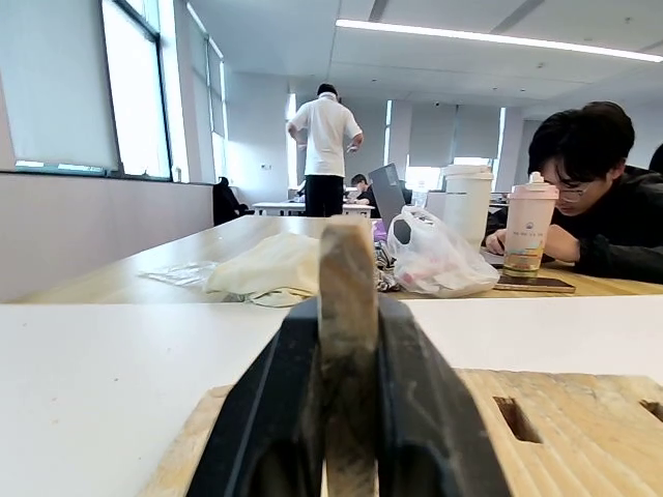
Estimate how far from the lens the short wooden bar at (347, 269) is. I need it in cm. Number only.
6.4
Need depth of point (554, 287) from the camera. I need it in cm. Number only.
43.8
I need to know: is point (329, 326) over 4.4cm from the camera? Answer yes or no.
Yes.
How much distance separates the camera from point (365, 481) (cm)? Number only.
7.2
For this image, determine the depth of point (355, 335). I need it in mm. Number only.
65
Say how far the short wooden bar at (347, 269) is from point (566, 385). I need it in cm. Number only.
14.9
